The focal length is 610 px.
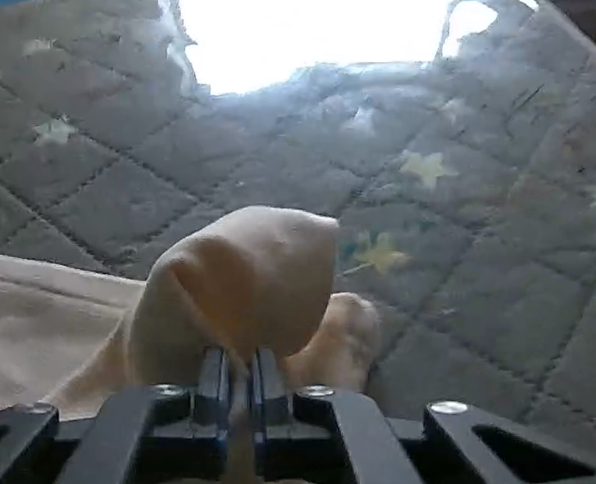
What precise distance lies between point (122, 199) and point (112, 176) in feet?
0.06

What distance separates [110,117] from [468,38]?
23.3 centimetres

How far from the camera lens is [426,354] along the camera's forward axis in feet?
0.69

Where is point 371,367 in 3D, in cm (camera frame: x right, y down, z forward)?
(2.6, 4.3, 20.6)

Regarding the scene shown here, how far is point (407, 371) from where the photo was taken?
204 mm

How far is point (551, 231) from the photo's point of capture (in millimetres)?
249

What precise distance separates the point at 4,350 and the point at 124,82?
20.4cm

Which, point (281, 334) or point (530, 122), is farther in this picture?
point (530, 122)

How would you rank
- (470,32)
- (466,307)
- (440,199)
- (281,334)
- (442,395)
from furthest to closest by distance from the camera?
(470,32), (440,199), (466,307), (442,395), (281,334)

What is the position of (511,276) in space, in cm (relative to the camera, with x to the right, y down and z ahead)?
(8.5, 1.4, 23.3)

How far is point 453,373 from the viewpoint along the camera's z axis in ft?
0.67

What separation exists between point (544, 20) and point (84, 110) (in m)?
0.32

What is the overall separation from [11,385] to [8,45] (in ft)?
1.03

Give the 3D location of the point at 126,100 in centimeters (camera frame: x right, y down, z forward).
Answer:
(-9.8, -8.2, 33.5)

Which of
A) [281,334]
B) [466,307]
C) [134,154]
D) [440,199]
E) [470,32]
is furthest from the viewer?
[470,32]

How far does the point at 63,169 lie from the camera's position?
0.29m

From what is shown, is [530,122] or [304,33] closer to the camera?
[530,122]

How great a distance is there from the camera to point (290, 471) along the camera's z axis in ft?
0.31

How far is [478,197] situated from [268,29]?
0.20m

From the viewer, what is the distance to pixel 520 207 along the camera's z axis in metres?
0.26

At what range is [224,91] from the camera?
336 millimetres

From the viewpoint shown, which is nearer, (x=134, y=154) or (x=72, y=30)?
(x=134, y=154)

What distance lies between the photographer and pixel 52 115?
33.0 centimetres
